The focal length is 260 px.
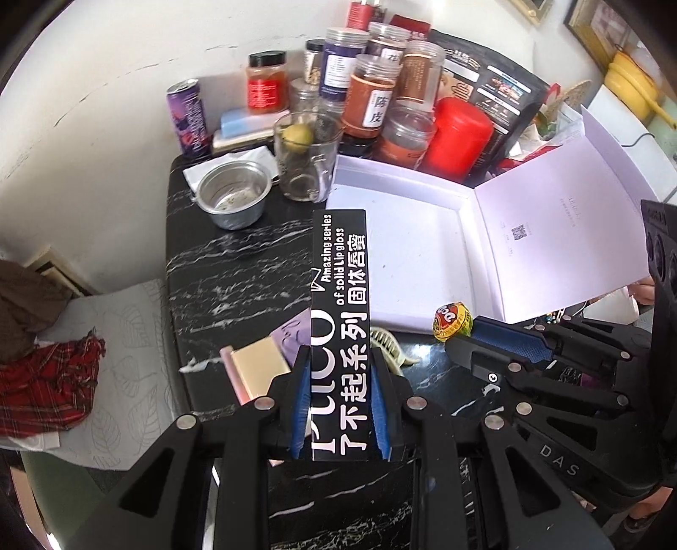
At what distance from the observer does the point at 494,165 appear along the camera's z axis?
16.42 inches

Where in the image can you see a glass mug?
(305, 157)

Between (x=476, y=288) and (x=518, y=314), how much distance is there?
89 millimetres

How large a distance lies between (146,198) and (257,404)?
57.9 cm

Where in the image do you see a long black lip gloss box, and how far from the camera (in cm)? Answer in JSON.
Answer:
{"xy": [339, 305], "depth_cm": 10.8}

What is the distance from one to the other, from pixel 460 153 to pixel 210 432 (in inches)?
17.69

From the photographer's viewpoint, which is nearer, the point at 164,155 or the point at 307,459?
the point at 307,459

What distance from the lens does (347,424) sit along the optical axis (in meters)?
0.098

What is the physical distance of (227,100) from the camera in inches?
13.49

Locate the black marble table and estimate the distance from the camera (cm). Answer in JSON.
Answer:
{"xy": [237, 262], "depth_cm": 30.6}

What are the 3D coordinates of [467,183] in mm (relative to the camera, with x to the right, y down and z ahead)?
(263, -207, 450)

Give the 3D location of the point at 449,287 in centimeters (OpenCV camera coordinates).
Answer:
(15.2, 0.2, 33.1)

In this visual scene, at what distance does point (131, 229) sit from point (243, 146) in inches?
14.63

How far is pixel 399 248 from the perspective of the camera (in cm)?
34.5

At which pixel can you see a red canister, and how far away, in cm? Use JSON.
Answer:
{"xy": [457, 136], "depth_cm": 31.9}

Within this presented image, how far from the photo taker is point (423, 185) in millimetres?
364

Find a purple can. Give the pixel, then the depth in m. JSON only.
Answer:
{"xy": [188, 119], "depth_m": 0.303}

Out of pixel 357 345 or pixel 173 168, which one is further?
pixel 173 168

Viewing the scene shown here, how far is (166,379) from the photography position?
47.4cm

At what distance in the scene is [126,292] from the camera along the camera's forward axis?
53.0 cm

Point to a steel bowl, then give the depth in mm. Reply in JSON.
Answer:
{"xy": [233, 199], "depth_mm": 343}

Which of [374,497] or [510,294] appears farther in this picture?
[510,294]

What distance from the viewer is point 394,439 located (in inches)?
2.64
